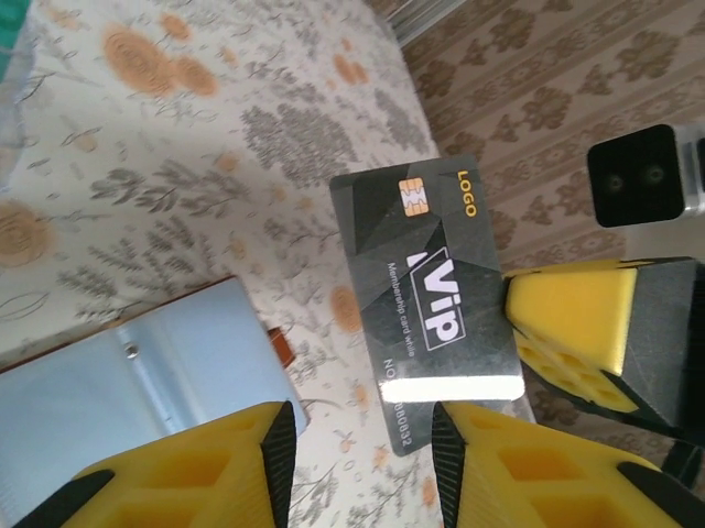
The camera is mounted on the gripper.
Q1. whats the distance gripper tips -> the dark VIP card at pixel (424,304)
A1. 48 mm.

